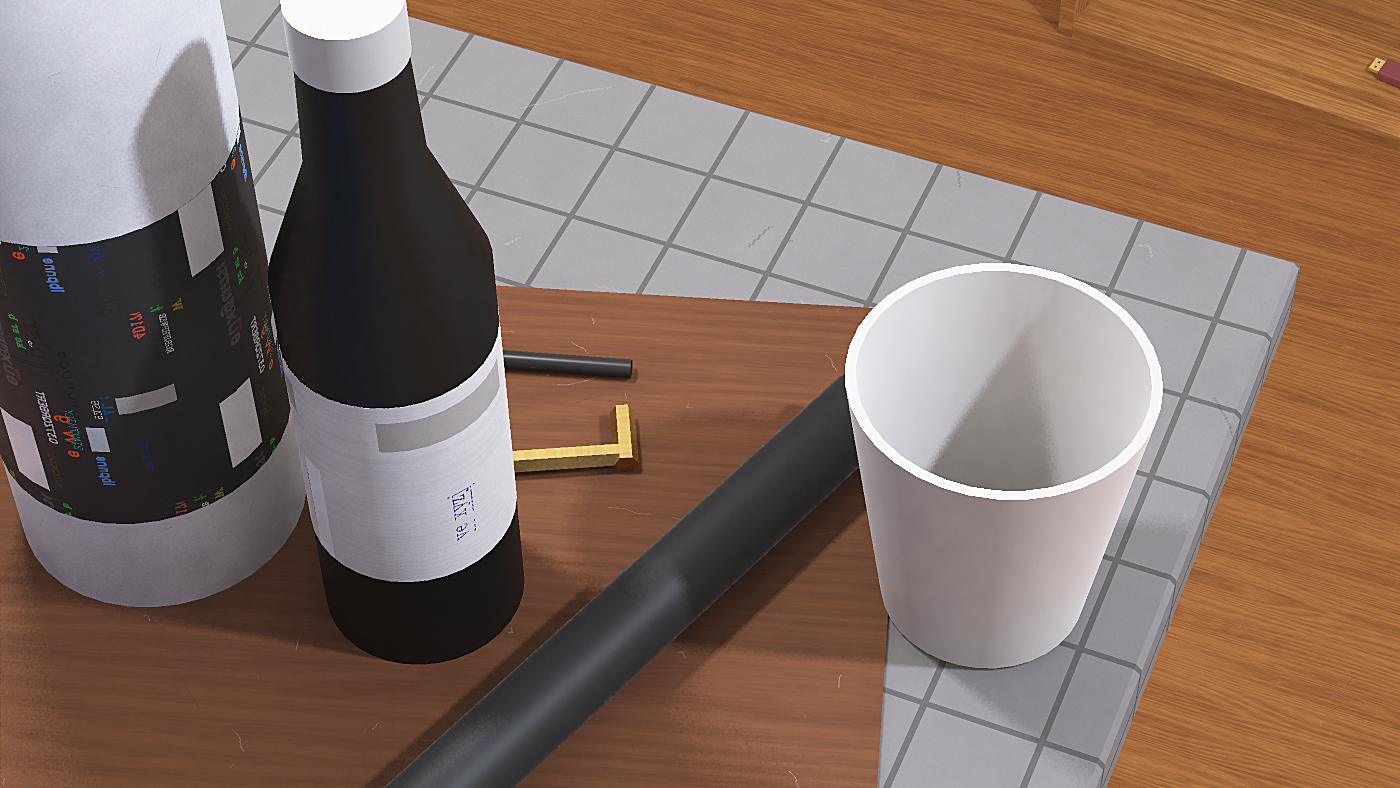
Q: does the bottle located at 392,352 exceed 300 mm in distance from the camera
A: Yes.
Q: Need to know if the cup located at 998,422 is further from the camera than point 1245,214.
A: No.
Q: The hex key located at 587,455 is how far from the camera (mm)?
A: 878
